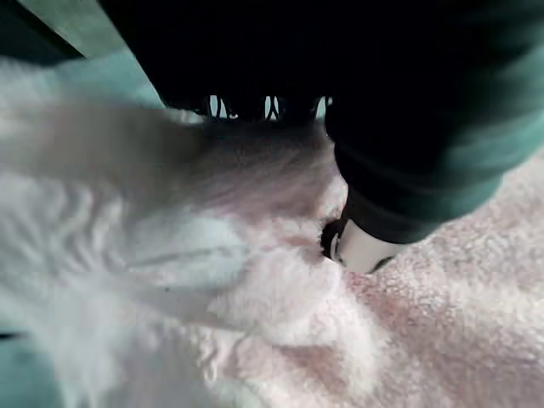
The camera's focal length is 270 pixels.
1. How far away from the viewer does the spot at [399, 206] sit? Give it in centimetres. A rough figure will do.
7 centimetres
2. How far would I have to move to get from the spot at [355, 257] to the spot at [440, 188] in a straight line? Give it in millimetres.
36 millimetres
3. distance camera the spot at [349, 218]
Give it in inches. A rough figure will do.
3 inches
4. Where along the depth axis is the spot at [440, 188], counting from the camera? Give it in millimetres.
62 millimetres
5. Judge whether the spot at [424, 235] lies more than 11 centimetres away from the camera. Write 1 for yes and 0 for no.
0
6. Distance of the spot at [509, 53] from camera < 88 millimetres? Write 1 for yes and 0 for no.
1
